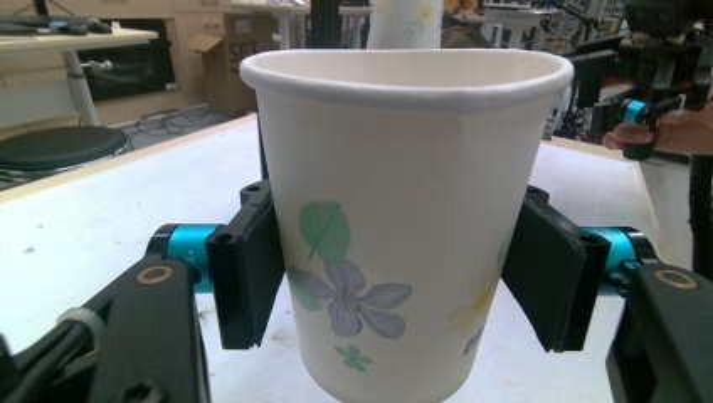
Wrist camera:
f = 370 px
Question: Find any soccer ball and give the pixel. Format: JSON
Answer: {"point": null}

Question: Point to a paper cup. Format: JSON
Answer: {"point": [396, 209]}

